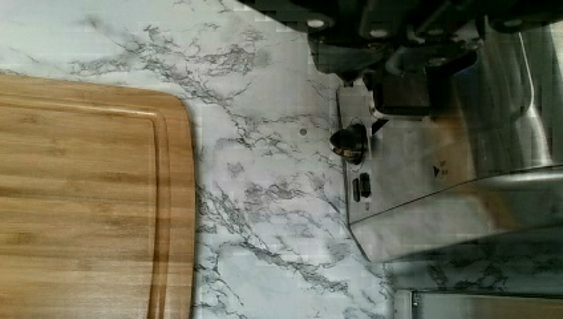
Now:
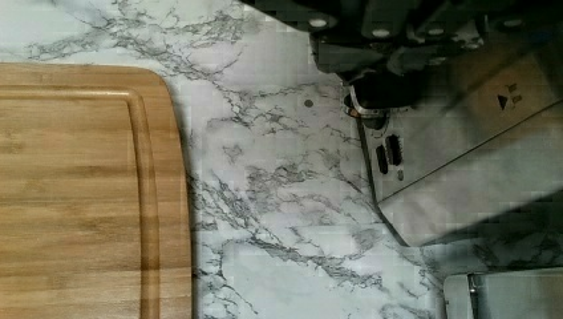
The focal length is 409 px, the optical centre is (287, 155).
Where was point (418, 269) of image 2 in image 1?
[379, 280]
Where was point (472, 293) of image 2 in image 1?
[414, 305]
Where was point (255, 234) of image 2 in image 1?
[247, 239]
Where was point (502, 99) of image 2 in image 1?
[436, 169]
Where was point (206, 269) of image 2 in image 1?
[204, 264]
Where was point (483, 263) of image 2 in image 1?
[434, 281]
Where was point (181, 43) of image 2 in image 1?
[200, 70]
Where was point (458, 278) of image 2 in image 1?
[405, 293]
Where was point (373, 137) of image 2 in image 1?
[351, 170]
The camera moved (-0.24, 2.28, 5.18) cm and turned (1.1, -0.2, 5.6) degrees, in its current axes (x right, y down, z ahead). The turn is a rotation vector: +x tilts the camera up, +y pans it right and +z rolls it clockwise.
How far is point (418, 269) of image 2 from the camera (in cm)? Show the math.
Match in image 1: (379, 280)
Lens distortion: small
With the camera's turn undone = (379, 280) rotated by (-1.1, 0.2, -5.6) degrees = (393, 279)
Shift in x = 393 - 418 = -25 px
Pixels from centre = 393 - 287 = 106 px
Depth = (focal length × move right - pixels from centre × move ahead) / shift = (409 × (-0.24) - 106 × 5.18) / (-25) = (-98.16 - 549.08) / (-25) = -647.24 / (-25) = 25.9 cm
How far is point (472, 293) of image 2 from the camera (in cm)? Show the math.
Match in image 1: (414, 305)
Lens distortion: small
With the camera's turn undone = (414, 305) rotated by (-1.1, 0.2, -5.6) degrees = (431, 301)
Shift in x = 431 - 472 = -41 px
Pixels from centre = 431 - 287 = 144 px
Depth = (focal length × move right - pixels from centre × move ahead) / shift = (409 × (-0.24) - 144 × 5.18) / (-41) = (-98.16 - 745.92) / (-41) = -844.08 / (-41) = 20.6 cm
